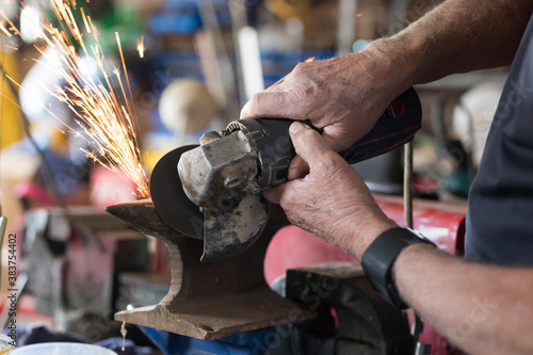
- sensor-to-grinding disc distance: 95 centimetres
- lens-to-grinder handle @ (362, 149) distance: 101 centimetres
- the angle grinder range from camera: 92 centimetres
